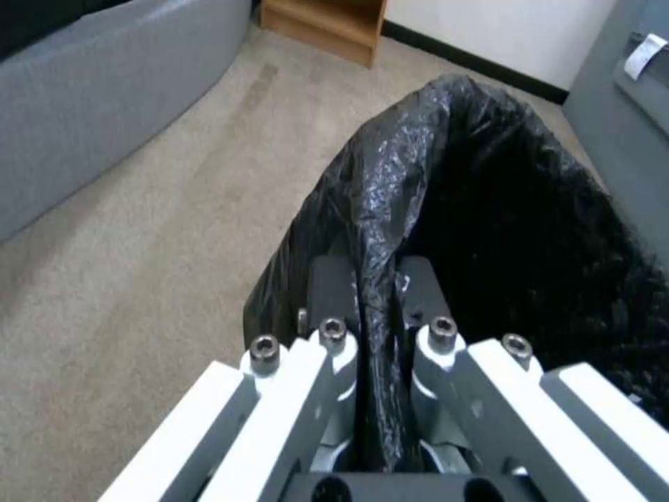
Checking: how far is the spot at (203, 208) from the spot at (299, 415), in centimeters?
approximately 59.4 cm
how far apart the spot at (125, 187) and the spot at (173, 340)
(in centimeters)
approximately 26.6 cm
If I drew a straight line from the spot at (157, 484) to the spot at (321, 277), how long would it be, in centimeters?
approximately 6.3 cm
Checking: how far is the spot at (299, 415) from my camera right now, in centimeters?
approximately 6.9 cm
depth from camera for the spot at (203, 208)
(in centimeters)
approximately 61.0 cm
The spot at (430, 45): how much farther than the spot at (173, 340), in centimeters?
approximately 93.4 cm
